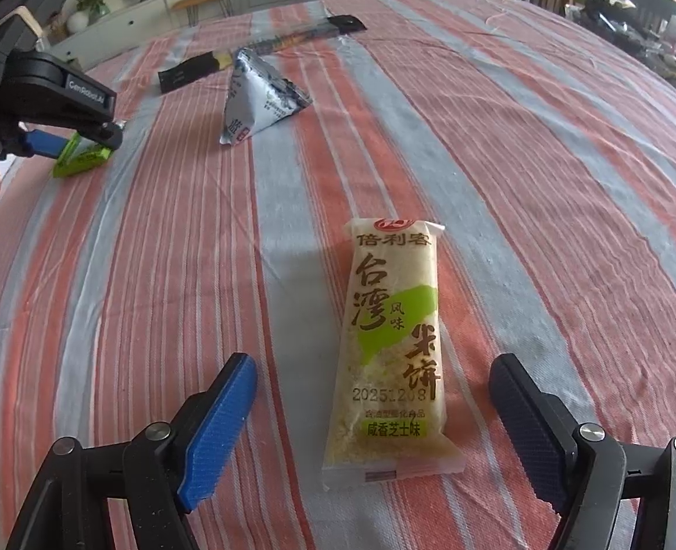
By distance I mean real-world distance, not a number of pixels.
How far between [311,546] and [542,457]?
72 millimetres

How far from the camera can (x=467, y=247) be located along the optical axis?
0.14 metres

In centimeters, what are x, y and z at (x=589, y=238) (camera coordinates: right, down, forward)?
(12.0, -1.7, 14.1)

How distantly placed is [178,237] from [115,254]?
40mm

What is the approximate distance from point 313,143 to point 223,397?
0.15 m

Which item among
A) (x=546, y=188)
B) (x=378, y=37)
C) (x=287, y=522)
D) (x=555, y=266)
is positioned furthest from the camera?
(x=378, y=37)

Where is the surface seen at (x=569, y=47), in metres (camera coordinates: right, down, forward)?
(0.278, -0.279, 0.304)

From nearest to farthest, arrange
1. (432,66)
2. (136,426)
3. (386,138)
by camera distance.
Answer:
(136,426) < (386,138) < (432,66)

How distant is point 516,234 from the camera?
14.7cm

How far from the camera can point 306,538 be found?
0.09 m

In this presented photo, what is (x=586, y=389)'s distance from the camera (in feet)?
0.34

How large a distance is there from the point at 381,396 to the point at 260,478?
0.160ft

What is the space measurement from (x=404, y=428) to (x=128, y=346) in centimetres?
11.5

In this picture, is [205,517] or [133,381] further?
[133,381]

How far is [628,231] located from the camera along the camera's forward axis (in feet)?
0.46

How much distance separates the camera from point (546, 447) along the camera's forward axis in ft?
0.22

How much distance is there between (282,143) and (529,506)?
212 millimetres

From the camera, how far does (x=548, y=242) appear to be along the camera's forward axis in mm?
142

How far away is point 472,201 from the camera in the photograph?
160mm

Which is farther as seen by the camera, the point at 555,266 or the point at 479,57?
the point at 479,57

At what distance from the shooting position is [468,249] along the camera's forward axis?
5.69 inches

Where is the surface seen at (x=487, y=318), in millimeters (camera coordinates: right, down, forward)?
(56, 17, 125)
